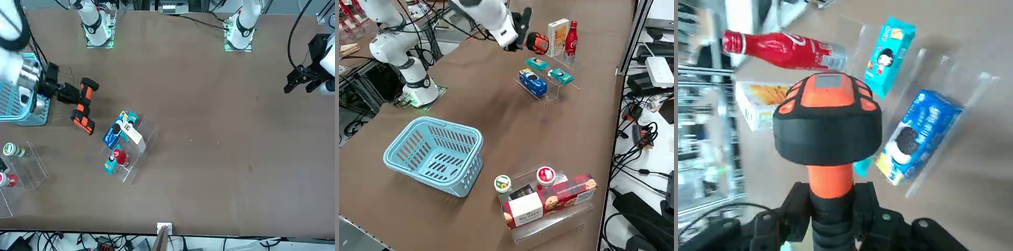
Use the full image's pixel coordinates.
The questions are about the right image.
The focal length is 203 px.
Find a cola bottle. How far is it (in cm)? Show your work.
Location: (782, 48)
Endpoints: (722, 39), (844, 61)
Size in pixels = √((844 − 722)² + (61 − 39)²) = 124 px
Actual size ≈ 18.3 cm
Depth = focal length × actual size / size in pixels = 203 × 18.3 / 124 = 30.0 cm
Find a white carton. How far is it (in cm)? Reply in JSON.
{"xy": [764, 102], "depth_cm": 30.8}
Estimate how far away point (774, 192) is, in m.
1.105
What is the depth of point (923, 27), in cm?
40.3
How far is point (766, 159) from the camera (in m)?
1.146
